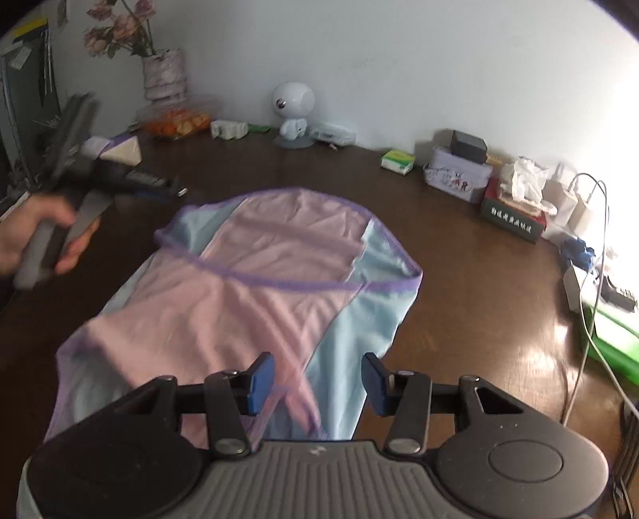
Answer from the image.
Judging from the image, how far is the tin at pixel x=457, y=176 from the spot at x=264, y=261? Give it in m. 0.333
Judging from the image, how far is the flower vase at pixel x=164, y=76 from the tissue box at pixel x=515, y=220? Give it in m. 0.926
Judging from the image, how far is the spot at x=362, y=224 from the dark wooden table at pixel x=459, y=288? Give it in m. 0.140
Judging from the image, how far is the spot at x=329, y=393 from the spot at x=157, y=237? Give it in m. 0.280
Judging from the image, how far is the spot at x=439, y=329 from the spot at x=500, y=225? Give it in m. 0.243
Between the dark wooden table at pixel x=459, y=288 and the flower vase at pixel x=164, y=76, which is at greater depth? flower vase
